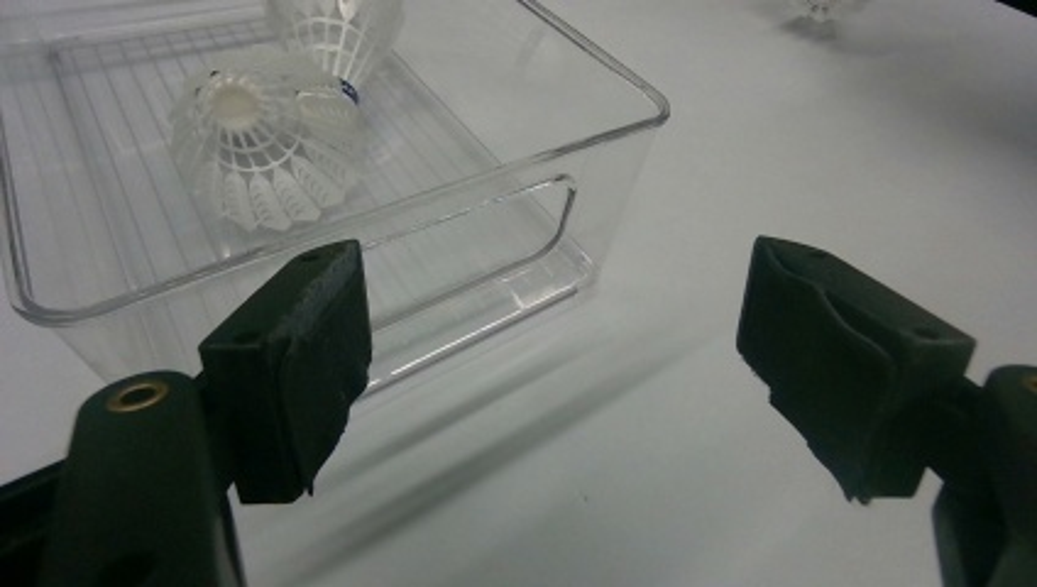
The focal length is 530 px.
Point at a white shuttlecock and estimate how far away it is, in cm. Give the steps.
Location: (267, 123)
Opposite edges: (193, 78), (343, 199)
Apparent span = √((343 − 193)² + (199 − 78)²) = 193 px
Physical span ≈ 7.3 cm
Distance from the camera = focal length × physical span ÷ apparent span = 530 × 7.3 ÷ 193 = 20.0 cm
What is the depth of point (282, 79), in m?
0.218
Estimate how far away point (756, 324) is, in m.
0.092
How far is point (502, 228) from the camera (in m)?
0.223
